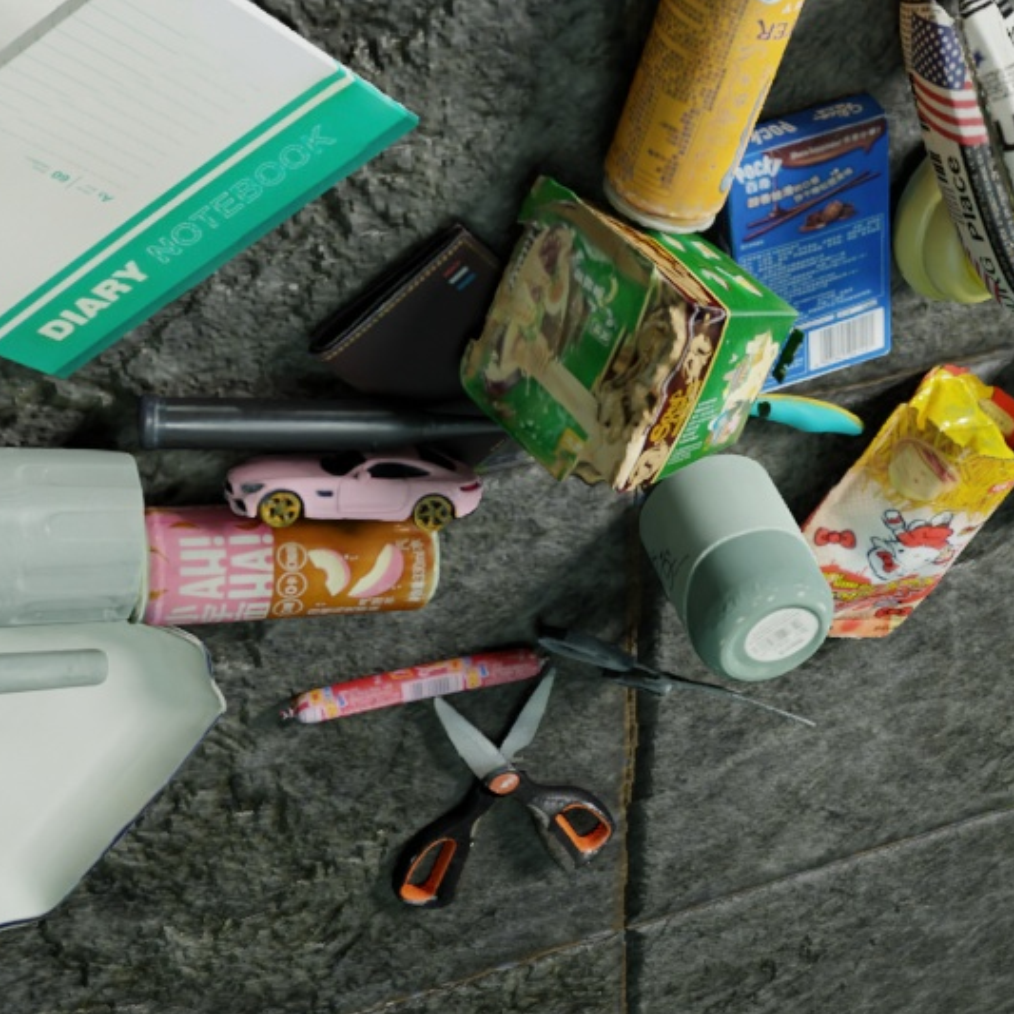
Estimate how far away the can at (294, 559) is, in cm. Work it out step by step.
Edge pixels: (148, 565), (440, 565)
Physical span across the view ≈ 14.5 cm
Span in pixels = 440 - 148 = 292 px
Focal length ≈ 1750 px
Depth = focal length * physical span / span in pixels = 1750 * 14.5 / 292 = 86.9 cm
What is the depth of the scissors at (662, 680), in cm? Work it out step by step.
Edge pixels: (538, 625), (815, 727)
Physical span across the view ≈ 16.8 cm
Span in pixels = sqrt((815 - 538)^2 + (727 - 625)^2) = 295 px
Depth = focal length * physical span / span in pixels = 1750 * 16.8 / 295 = 99.7 cm
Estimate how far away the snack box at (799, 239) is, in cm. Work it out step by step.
Edge pixels: (804, 109), (808, 380)
Physical span across the view ≈ 13.7 cm
Span in pixels = sqrt((808 - 804)^2 + (380 - 109)^2) = 271 px
Depth = focal length * physical span / span in pixels = 1750 * 13.7 / 271 = 88.5 cm
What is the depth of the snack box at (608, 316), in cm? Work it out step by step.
Edge pixels: (490, 305), (752, 409)
Physical span across the view ≈ 13.3 cm
Span in pixels = sqrt((752 - 490)^2 + (409 - 305)^2) = 282 px
Depth = focal length * physical span / span in pixels = 1750 * 13.3 / 282 = 82.5 cm
